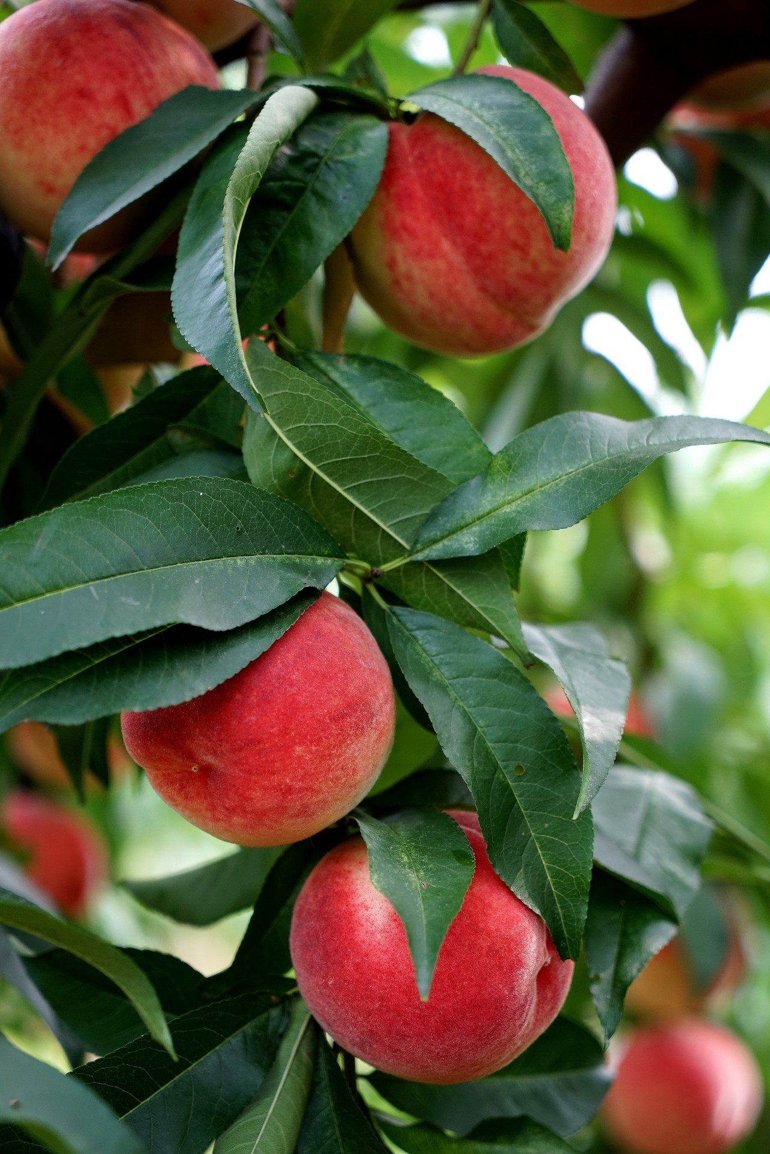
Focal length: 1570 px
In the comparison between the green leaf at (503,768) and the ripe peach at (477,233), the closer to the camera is the green leaf.
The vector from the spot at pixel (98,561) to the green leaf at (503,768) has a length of 109 millimeters.
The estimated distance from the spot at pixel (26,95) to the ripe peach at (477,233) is 135 millimeters.
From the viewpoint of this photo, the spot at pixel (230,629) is 362 millimeters away.
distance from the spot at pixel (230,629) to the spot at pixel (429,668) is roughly 55 millimeters
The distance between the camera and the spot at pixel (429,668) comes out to 389 millimeters.
